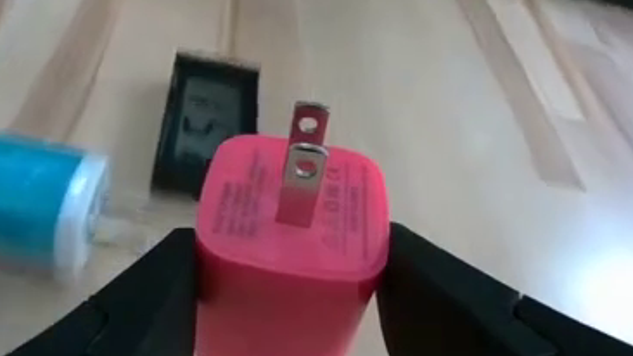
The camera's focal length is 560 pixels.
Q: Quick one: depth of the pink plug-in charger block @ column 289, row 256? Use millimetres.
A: 92 millimetres
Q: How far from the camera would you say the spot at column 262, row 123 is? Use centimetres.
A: 22.7 centimetres
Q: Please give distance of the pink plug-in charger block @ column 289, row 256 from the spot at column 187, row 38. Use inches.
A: 7.1 inches
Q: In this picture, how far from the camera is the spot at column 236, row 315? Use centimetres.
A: 9.9 centimetres
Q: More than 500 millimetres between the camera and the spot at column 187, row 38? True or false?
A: false
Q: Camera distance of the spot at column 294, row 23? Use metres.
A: 0.284 metres
